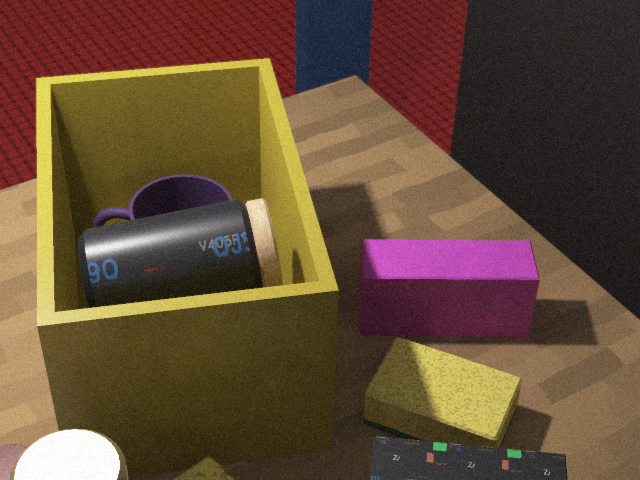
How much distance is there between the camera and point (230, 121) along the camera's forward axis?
1.00 metres

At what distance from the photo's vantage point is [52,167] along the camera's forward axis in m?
0.86

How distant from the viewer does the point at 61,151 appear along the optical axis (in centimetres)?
98.6

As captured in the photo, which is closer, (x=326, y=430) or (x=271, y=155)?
(x=326, y=430)

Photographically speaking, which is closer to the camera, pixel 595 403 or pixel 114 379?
pixel 114 379

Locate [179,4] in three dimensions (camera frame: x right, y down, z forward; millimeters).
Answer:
(-399, -669, 3170)

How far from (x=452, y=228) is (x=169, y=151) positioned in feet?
0.92

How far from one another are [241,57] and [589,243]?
183.0 cm

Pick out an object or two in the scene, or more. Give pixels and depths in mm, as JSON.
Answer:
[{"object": "block", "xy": [446, 288], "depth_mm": 922}, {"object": "jar", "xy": [180, 254], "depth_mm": 798}]

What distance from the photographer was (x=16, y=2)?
316.1 centimetres

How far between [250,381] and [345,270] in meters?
0.25

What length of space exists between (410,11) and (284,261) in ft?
7.67

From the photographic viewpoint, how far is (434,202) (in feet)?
3.61

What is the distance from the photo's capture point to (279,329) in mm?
769

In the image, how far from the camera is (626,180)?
1.19 meters

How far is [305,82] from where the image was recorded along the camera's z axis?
7.389ft

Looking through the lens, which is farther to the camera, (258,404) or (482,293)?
(482,293)

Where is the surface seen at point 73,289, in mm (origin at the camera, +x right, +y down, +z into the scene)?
(-209, 42, 943)
